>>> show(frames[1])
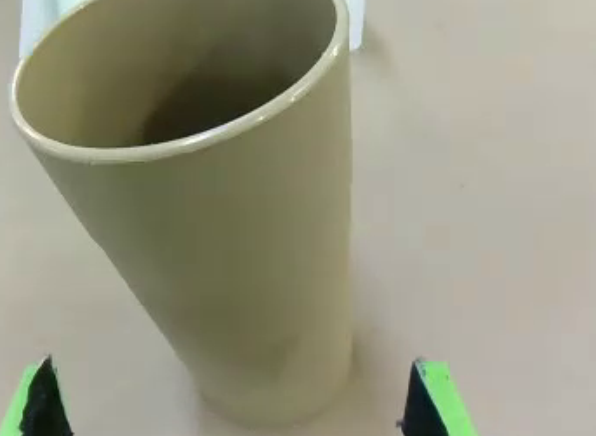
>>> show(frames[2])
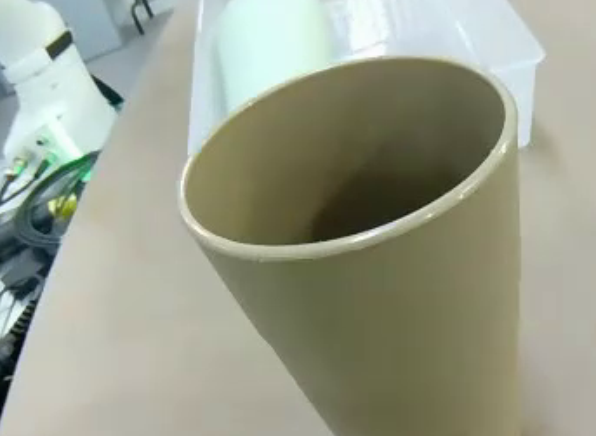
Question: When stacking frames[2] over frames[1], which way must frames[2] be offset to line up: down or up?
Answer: Up.

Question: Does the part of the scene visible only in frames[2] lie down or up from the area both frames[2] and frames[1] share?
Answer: Up.

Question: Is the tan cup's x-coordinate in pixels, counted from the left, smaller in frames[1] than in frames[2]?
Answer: Yes.

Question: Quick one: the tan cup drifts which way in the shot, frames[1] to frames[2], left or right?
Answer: Right.

